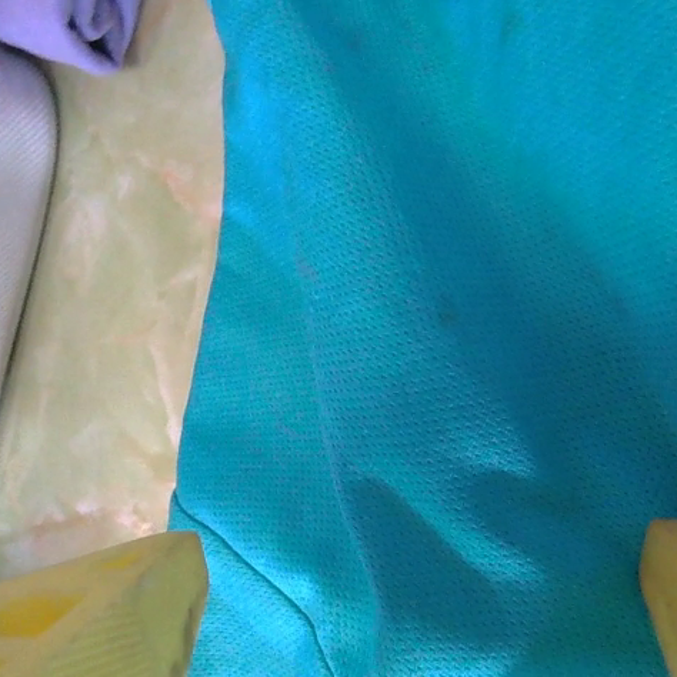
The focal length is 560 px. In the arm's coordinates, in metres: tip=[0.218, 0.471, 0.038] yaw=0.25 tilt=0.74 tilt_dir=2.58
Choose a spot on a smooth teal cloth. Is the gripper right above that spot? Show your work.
Smooth teal cloth: pixel (539, 306)
Going straight down, the gripper lands at: (448, 540)
Error right in the image: about 0.016 m
Error up in the image: about 0.042 m
Image right, in the arm's axes = (cos(yaw), sin(yaw)) = (cos(0.25), sin(0.25)) = (0.969, 0.247)
Image up, in the arm's axes = (-sin(yaw), cos(yaw)) = (-0.247, 0.969)
Move = error right * image right + error up * image up = 0.016 * (0.969, 0.247) + 0.042 * (-0.247, 0.969) = (0.005, 0.045) m
Target = tip + move = (0.218, 0.471) + (0.005, 0.045) = (0.223, 0.516) m
Length of the move = sqrt(0.005^2 + 0.045^2) = 0.045 m
Lined up (within 0.02 m)? 0.045 >= 0.02, so no
